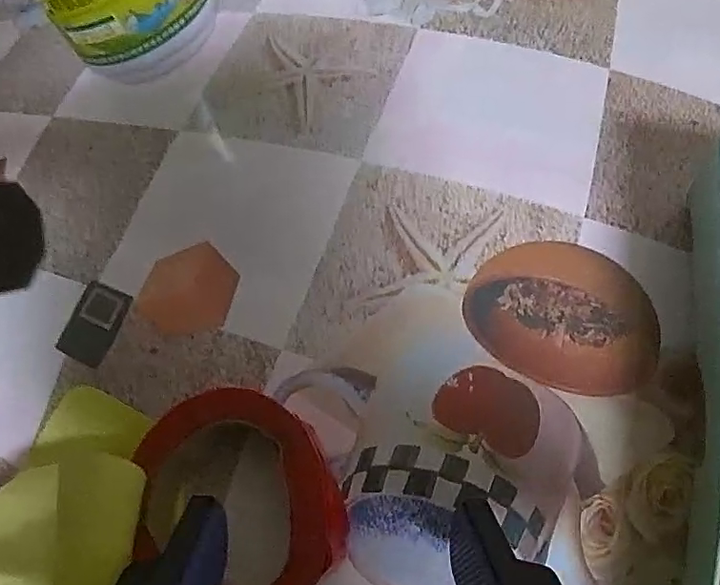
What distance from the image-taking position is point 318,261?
162 mm

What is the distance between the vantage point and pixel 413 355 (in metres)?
0.15

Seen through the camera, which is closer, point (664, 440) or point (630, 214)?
point (664, 440)

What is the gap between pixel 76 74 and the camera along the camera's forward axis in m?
0.22

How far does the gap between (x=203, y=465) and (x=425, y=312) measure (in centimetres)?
7.0

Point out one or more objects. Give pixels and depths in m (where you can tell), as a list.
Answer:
- teal tray [709,294]: 0.123 m
- red tape ring [304,447]

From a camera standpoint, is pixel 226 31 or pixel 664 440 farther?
pixel 226 31

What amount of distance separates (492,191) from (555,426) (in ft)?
0.22

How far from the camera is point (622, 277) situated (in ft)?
0.48

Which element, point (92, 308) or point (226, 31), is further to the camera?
point (226, 31)

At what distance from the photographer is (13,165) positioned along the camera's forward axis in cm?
20.2

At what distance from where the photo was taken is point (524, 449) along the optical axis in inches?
5.27

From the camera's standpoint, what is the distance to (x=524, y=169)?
0.16 meters

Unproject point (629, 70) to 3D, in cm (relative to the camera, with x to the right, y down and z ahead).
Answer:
(9.0, -7.6, 17.3)

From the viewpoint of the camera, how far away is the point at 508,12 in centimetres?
18.9

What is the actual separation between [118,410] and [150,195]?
7.2cm

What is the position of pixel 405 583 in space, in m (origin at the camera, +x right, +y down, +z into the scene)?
(0.011, 0.068, 0.126)

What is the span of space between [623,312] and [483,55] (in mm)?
97
